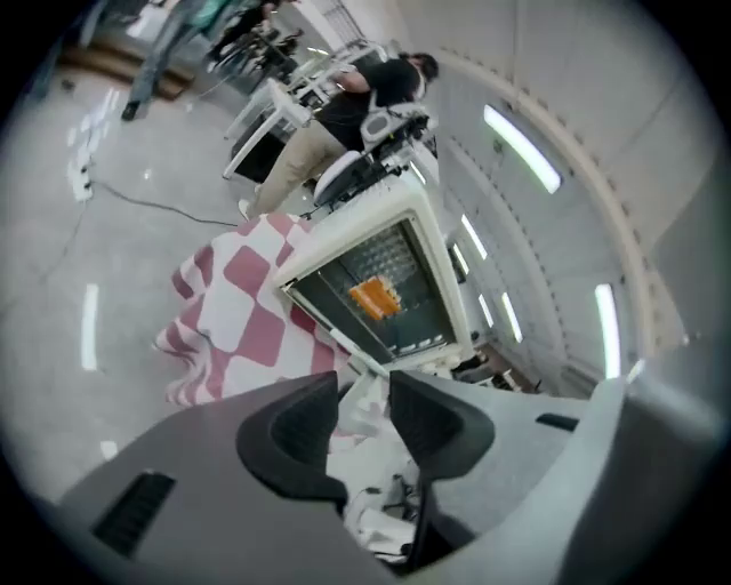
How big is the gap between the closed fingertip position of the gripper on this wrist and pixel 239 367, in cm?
18.3

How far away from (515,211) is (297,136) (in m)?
3.50

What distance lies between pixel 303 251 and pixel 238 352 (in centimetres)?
17.4

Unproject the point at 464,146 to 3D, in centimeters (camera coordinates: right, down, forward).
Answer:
(207.5, -294.5, 262.1)

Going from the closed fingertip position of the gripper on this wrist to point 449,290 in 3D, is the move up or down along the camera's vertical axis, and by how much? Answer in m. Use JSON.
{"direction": "up", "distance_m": 0.051}

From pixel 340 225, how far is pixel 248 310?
0.603ft

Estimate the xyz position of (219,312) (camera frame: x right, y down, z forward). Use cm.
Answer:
(-18.6, 3.0, 18.3)

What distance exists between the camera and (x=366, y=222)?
19.8 centimetres

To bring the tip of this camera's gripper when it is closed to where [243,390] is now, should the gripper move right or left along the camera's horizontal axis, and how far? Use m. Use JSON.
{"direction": "left", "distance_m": 0.156}

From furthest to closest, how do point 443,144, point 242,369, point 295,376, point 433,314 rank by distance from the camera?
point 443,144 → point 433,314 → point 295,376 → point 242,369

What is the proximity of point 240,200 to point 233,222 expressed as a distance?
9.59 inches

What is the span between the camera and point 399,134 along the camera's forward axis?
31.35 inches

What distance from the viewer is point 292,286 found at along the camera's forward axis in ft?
0.92

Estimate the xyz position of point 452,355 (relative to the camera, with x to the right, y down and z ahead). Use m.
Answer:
(0.220, 0.164, 0.379)

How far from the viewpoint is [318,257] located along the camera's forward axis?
0.760ft

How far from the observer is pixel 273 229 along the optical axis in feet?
1.10

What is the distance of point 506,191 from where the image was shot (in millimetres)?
2244

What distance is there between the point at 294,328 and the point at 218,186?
145.4 cm

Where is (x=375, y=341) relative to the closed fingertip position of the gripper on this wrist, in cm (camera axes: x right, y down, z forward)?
(1.8, 6.1, 25.8)

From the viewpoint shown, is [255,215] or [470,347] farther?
[255,215]

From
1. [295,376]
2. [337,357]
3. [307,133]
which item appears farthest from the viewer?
[307,133]

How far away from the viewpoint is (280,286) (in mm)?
267

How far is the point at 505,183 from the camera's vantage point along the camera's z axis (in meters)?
2.15

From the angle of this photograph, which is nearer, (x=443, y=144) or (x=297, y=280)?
(x=297, y=280)

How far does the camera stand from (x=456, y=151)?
281.5 centimetres

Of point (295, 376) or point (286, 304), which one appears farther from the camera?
point (286, 304)

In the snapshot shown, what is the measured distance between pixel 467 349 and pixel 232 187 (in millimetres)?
1786
